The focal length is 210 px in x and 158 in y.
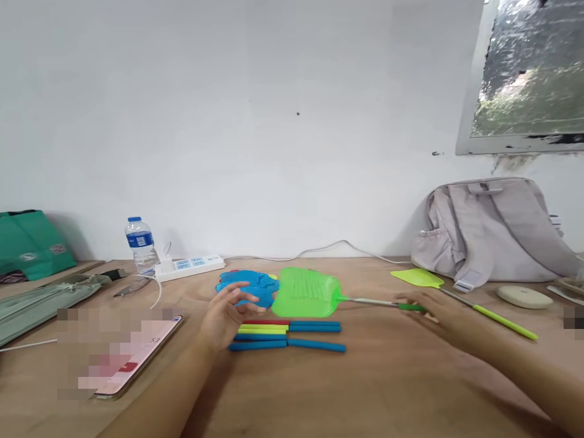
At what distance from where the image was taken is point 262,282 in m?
0.54

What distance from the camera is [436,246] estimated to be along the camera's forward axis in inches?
23.39

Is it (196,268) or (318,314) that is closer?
(318,314)

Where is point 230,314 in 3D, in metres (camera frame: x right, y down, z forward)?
(-0.102, 0.211, 0.337)

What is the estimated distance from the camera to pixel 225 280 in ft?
1.80

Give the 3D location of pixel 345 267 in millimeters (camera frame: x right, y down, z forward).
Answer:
(161, 199, 643)

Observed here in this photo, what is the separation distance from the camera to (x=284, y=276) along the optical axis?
1.075ft

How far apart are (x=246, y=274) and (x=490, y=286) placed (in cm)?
61.3

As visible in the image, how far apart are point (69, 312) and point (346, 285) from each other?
0.56 metres

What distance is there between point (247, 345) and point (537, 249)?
764mm

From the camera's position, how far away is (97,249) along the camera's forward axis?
753 millimetres

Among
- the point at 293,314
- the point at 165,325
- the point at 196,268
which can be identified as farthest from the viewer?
the point at 196,268

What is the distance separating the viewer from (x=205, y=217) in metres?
0.72

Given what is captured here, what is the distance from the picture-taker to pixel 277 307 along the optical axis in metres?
0.33

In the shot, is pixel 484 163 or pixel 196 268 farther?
pixel 484 163

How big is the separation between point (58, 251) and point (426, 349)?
3.495 ft

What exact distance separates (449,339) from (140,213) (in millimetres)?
899

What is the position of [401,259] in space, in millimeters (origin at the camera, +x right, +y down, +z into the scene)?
(368, 181, 725)

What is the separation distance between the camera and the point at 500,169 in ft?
2.28

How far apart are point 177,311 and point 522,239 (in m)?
0.89

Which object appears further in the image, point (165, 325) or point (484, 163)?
point (484, 163)

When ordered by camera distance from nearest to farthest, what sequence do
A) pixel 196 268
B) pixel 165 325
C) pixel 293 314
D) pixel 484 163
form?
pixel 293 314 → pixel 165 325 → pixel 196 268 → pixel 484 163

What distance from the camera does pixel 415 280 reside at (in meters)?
0.57
